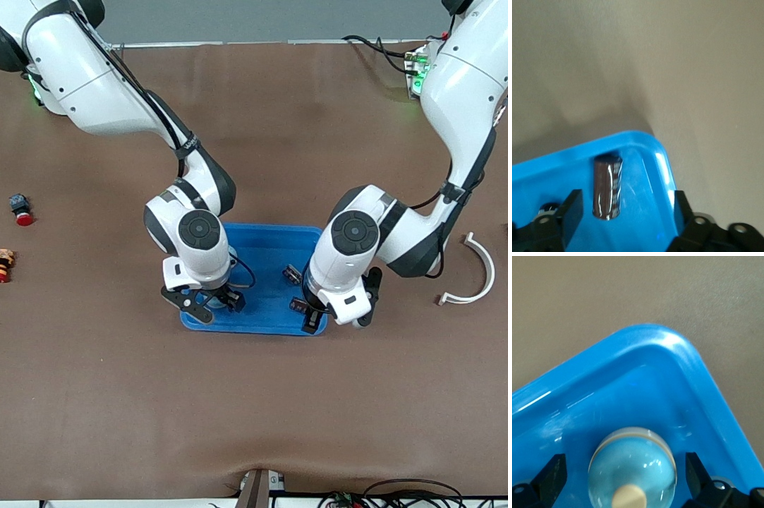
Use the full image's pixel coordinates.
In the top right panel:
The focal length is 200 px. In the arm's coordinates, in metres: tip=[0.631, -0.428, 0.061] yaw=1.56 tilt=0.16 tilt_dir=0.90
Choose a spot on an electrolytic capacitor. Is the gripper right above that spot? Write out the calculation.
Electrolytic capacitor: pixel (607, 186)
Where the gripper would land: (624, 173)
Offset right in the picture ≈ -0.017 m
Offset up in the picture ≈ -0.001 m
Picture right, in the arm's axes = (cos(yaw), sin(yaw)) = (cos(1.56), sin(1.56)) = (0.011, 1.000)
Picture up, in the arm's axes = (-sin(yaw), cos(yaw)) = (-1.000, 0.011)
Move = offset right * picture right + offset up * picture up = -0.017 * (0.011, 1.000) + (-0.001) * (-1.000, 0.011) = (0.001, -0.017) m
New position = tip + move = (0.631, -0.428) + (0.001, -0.017) = (0.632, -0.445) m
Distance to move = sqrt(0.001^2 + (-0.017)^2) = 0.017 m
Lined up (within 0.02 m)? 0.017 < 0.02, so yes
